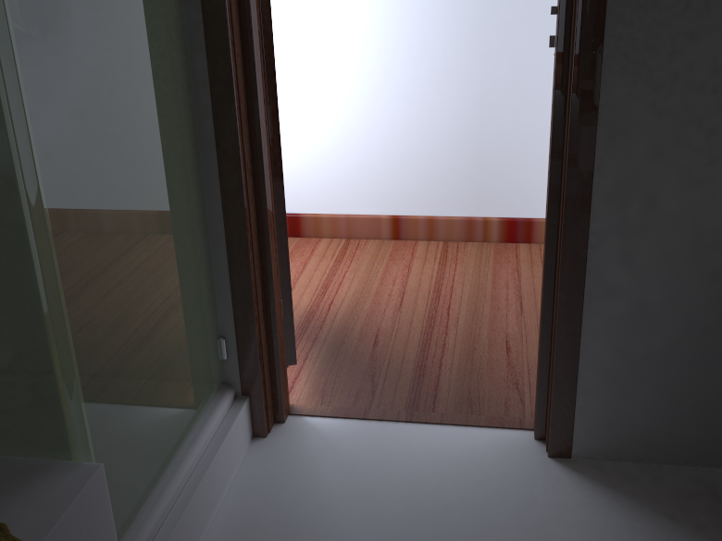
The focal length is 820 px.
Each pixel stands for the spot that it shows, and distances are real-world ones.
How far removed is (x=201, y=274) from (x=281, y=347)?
372mm

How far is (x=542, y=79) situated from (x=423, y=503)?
196 centimetres

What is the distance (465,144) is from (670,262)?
1677mm

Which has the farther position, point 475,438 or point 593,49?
point 475,438

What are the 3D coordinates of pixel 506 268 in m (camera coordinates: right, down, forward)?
(0.58, -0.01, 3.28)

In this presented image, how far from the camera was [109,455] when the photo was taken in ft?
5.03

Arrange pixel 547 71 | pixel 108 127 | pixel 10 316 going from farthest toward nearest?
pixel 547 71, pixel 108 127, pixel 10 316

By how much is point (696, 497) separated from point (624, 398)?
0.28 m

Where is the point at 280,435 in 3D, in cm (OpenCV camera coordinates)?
(-22, 45, 225)

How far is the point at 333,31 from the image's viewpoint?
3.35m

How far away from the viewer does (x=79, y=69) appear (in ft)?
4.53

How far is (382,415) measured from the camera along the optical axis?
91.0 inches

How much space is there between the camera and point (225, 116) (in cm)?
191

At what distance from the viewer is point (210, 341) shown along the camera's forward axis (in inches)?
81.0

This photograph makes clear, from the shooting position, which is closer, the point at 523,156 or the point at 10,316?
the point at 10,316

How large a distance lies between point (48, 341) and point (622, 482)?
1393 mm

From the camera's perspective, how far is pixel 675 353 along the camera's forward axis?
6.39 ft

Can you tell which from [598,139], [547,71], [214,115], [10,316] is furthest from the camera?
[547,71]

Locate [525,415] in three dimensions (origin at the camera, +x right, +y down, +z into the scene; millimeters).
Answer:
(458, 405, 2287)

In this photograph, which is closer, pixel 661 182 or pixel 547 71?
pixel 661 182

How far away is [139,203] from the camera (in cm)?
163

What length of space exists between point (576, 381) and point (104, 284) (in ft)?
3.78

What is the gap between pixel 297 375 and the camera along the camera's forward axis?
8.32 feet
